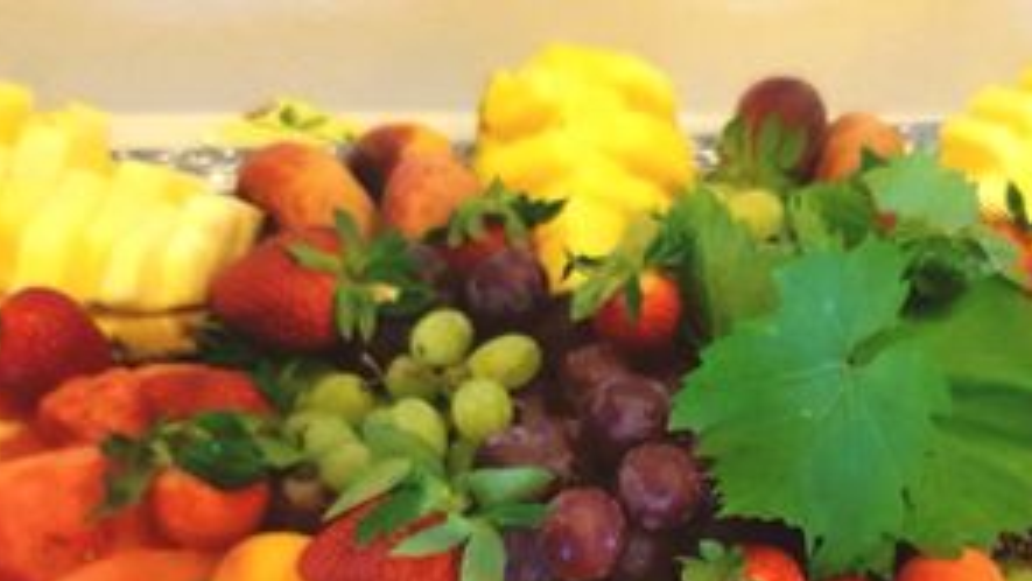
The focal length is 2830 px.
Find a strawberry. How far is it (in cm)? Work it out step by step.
Pixel: (316, 285)
Edge pixels: (211, 306), (414, 271)
Span in the image = sqrt((414 - 211)^2 + (306 - 271)^2) = 206 px
Real span ≈ 7.0 cm
Distance from the camera = focal length * real span / span in the image = 2830 * 7.0 / 206 = 96.2 cm
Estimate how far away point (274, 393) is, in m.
0.96
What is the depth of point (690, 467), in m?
0.89
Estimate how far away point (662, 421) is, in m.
0.90
